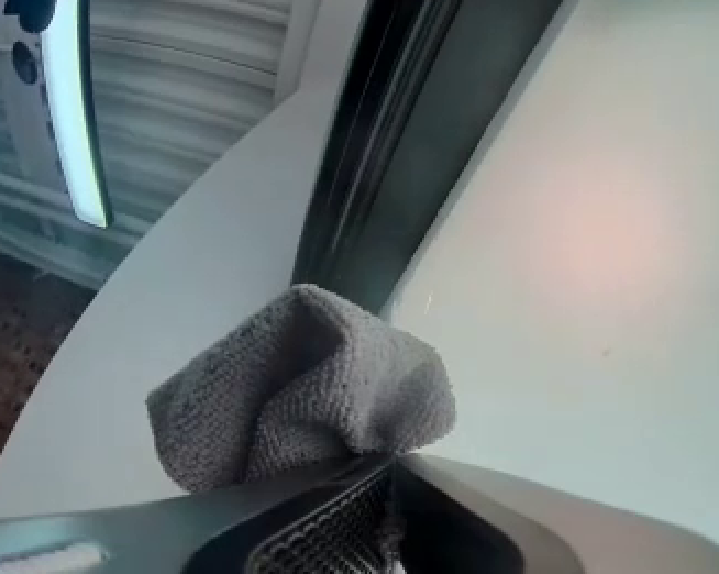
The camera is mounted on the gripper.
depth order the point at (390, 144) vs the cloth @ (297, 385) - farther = The point at (390, 144).
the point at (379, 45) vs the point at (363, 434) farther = The point at (379, 45).
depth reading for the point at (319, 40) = 37.7 inches.
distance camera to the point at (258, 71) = 49.6 inches.
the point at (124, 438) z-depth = 12.5 inches.
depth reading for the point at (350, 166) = 10.9 inches.
